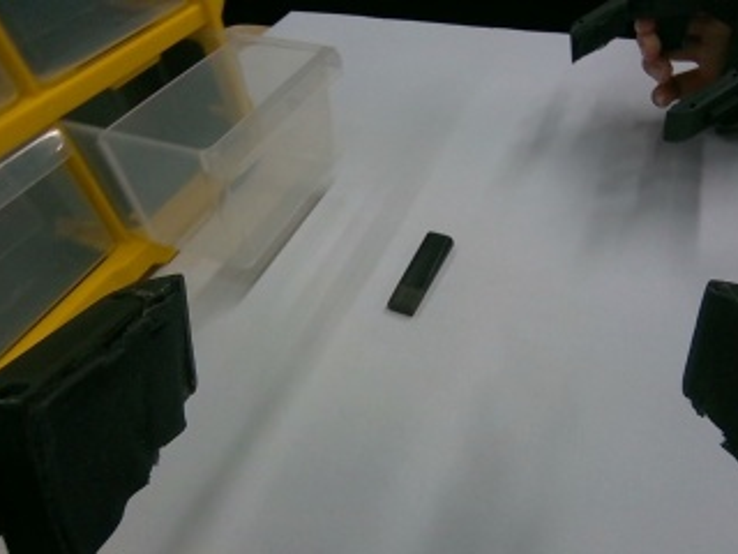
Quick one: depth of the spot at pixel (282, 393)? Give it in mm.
257 millimeters.
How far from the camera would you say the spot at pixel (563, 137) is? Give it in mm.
385 millimeters.
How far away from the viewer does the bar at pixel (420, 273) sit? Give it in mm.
294 millimeters.
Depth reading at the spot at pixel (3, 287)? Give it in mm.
256 millimeters.
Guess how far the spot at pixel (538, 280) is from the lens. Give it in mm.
291 millimeters.
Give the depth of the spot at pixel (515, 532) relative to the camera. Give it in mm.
201 millimeters.
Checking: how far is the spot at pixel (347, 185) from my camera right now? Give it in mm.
371 millimeters.
